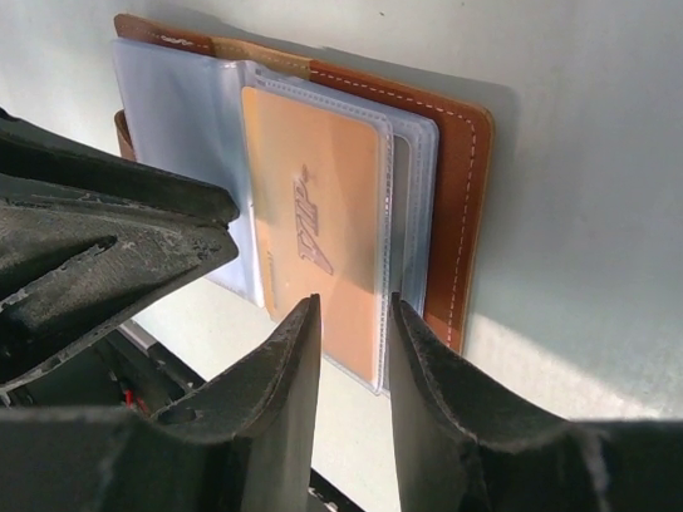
Prompt: Pixel 289,104 to pixel 561,154, how far? Give it in millimetres.
Response: 73 mm

Prompt: What distance is pixel 285,256 from the camera at? Give it in millimetres.
Response: 180 mm

Prompt: i need the depth for pixel 599,334
Give it in millimetres.
Response: 124 mm

Prompt: Could you check if pixel 477,256 is closer to the camera than 300 mm?
Response: Yes

Prompt: How far back from the lens is pixel 289,104? Give it in millimetres.
Response: 148 mm

